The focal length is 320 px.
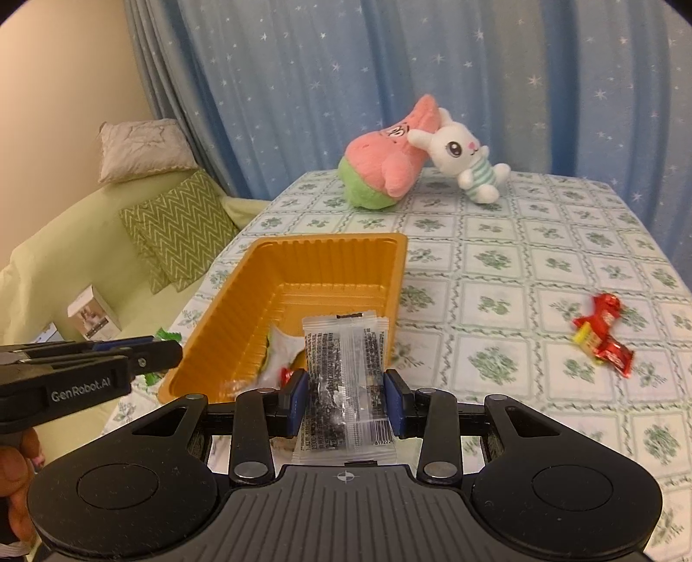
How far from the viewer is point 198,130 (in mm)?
1168

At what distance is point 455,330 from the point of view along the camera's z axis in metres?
0.348

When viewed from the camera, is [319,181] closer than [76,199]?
Yes

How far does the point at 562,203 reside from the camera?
0.507 metres

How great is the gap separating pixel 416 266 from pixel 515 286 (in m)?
0.139

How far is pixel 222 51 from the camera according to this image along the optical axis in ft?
2.983

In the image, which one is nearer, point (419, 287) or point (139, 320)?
point (419, 287)

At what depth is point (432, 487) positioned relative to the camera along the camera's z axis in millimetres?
54

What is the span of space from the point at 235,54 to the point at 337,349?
1.272 metres

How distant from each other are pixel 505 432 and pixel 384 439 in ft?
0.211

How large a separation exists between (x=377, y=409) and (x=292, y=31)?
1.065 metres

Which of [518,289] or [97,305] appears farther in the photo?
[97,305]

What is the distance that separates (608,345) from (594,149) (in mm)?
609

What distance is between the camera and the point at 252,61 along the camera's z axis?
0.889m

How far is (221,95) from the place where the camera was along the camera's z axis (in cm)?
106.0

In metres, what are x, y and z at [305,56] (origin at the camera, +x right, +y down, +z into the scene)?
(-0.123, -0.738, 0.775)

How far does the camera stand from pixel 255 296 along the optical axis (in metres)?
0.419

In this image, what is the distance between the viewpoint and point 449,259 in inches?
17.08

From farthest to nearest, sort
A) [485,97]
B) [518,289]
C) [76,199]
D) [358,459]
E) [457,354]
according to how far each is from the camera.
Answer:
[76,199]
[485,97]
[518,289]
[457,354]
[358,459]

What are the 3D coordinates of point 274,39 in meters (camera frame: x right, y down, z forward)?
(-0.229, -0.837, 0.776)

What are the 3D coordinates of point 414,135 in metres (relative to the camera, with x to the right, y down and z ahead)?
(0.119, -0.282, 0.496)

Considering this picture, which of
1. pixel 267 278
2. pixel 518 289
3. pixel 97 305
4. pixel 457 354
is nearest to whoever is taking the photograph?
pixel 457 354

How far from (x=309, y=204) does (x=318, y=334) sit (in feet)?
1.799
